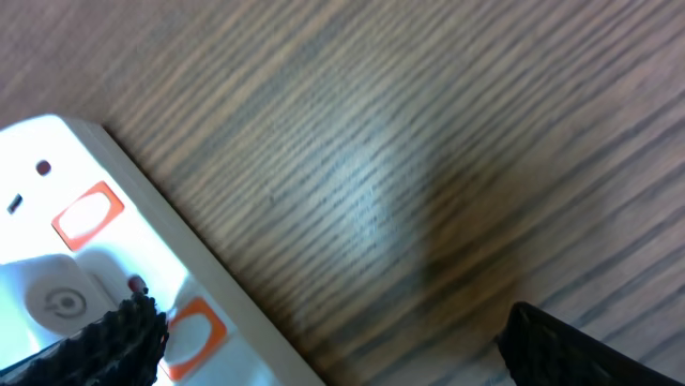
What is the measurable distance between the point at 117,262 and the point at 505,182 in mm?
127

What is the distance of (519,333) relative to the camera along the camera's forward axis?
3.51 inches

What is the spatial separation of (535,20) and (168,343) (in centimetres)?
15.2

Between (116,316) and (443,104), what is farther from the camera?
(443,104)

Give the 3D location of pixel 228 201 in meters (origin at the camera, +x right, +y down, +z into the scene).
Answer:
(-0.042, 0.004, 0.131)

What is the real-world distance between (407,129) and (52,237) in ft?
0.41

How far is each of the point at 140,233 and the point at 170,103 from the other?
5.4 centimetres

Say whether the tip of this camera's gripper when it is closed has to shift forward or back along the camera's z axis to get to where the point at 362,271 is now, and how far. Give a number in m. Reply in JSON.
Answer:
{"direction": "forward", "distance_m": 0.024}

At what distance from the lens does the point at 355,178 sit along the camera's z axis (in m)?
0.12

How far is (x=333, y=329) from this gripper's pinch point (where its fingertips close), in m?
0.03

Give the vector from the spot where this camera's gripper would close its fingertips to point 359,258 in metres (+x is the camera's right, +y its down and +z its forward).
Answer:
(0.007, -0.012, 0.025)

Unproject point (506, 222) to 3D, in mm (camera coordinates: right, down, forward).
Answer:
(53, 10, 109)

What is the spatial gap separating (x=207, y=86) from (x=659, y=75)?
148 mm

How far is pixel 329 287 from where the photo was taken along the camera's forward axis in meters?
0.12

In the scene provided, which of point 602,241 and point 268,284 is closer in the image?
point 602,241

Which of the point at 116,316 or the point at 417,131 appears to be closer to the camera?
the point at 116,316

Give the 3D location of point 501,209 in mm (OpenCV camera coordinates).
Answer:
(51, 6, 109)

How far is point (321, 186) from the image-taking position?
123 mm

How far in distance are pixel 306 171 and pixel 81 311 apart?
0.08m

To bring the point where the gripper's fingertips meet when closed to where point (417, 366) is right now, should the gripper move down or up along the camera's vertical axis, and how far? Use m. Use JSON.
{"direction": "down", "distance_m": 0.023}

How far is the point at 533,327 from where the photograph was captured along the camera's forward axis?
0.273 feet

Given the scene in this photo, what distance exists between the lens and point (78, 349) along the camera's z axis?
65 mm

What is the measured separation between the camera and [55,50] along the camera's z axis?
0.15 metres

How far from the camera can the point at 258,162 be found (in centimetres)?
12.9

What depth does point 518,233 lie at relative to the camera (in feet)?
0.35
